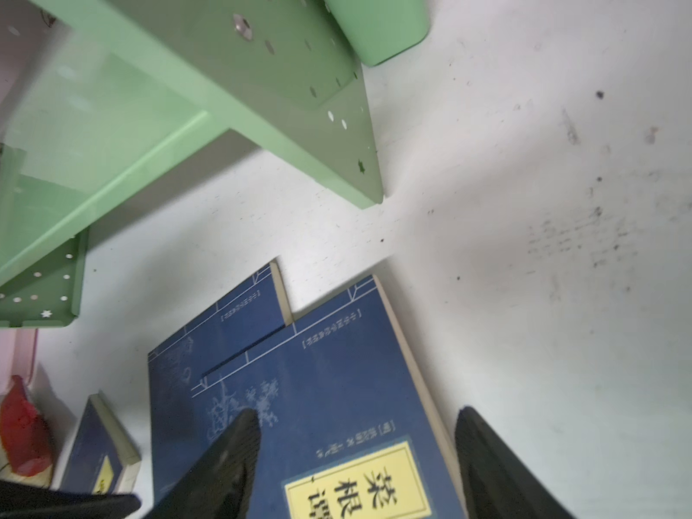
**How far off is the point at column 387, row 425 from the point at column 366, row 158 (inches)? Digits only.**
5.9

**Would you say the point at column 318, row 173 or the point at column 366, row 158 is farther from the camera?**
point at column 366, row 158

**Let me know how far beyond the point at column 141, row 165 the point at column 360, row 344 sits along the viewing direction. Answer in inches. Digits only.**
1.7

